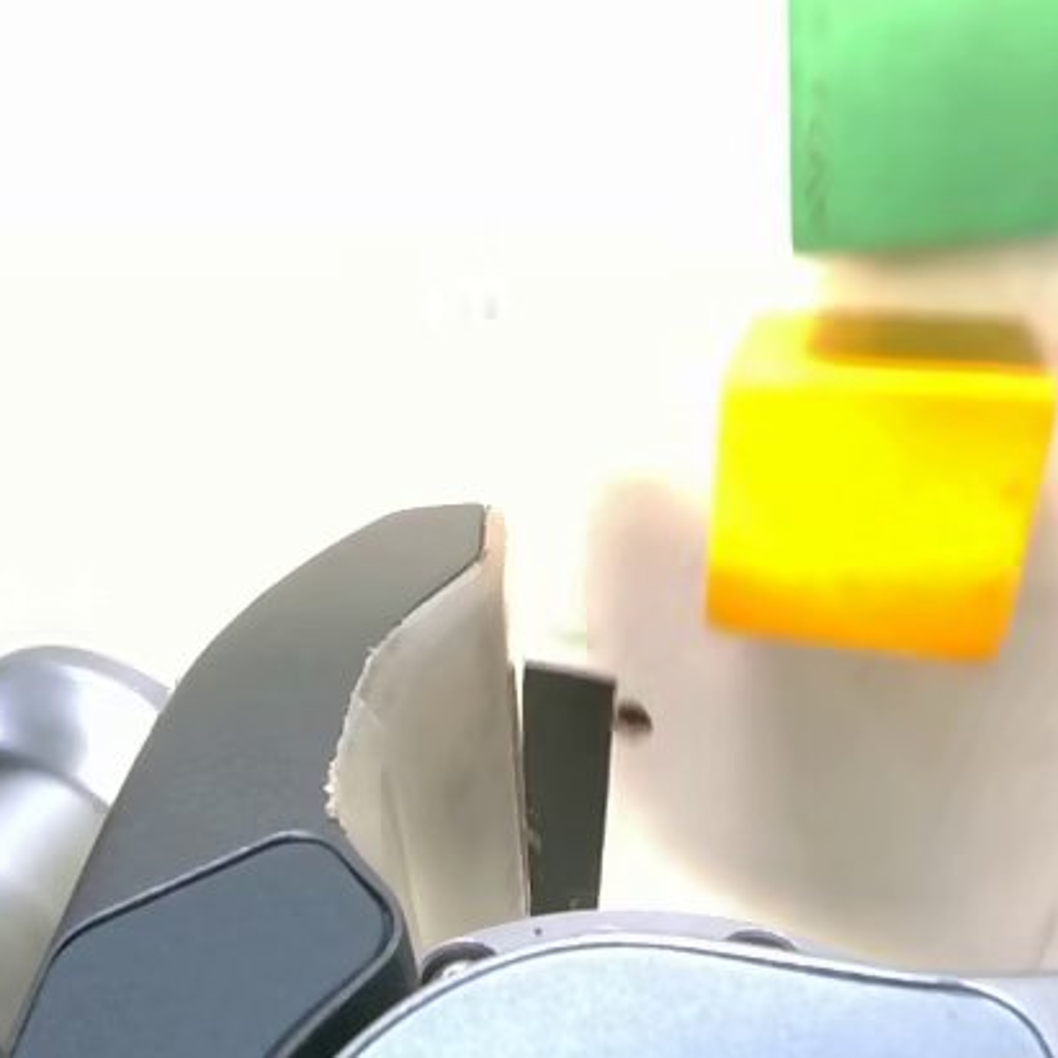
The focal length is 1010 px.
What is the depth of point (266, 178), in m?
0.182
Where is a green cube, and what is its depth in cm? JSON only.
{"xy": [989, 114], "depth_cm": 10.8}
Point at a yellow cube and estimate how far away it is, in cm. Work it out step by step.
Position in the image: (879, 477)
Opposite edges: (716, 468), (1039, 495)
Apparent size = √((1039 - 716)² + (495 - 468)²) = 324 px
True size ≈ 4.0 cm
Distance from the camera = focal length · true size / apparent size = 1010 · 4.0 / 324 = 12.5 cm
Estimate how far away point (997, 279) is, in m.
0.151
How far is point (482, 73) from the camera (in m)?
0.162
